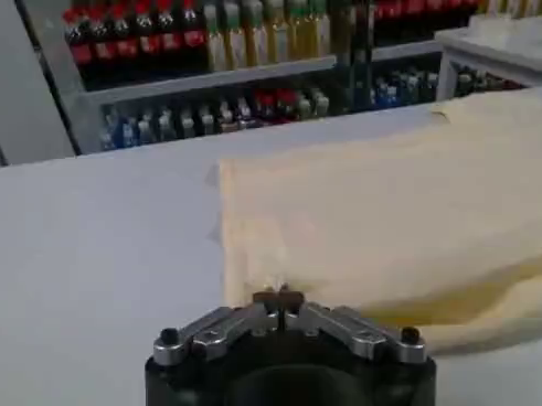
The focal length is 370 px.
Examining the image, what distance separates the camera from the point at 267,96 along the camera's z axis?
1.306 m

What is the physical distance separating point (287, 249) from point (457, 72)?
1.082m

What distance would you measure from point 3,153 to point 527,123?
2.147 meters

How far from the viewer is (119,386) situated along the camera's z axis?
9.32 inches

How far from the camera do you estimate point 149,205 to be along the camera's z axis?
41.7 centimetres

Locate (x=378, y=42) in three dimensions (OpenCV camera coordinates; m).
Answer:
(0.366, -0.550, 1.263)

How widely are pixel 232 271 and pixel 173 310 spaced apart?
0.186 feet

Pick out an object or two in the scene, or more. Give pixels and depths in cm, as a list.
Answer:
- cloth (410,209): 37.0 cm

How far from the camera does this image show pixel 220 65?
1.202 meters

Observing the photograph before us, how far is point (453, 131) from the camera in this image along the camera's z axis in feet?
1.651

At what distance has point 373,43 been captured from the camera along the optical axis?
1.266 metres

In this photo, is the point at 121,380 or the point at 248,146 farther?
the point at 248,146

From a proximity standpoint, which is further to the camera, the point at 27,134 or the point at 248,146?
the point at 27,134

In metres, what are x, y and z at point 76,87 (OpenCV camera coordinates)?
(-0.638, -0.379, 1.159)

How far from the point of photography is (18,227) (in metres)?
0.401

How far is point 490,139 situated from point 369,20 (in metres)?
0.804

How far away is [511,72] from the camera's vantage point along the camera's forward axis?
86.5cm
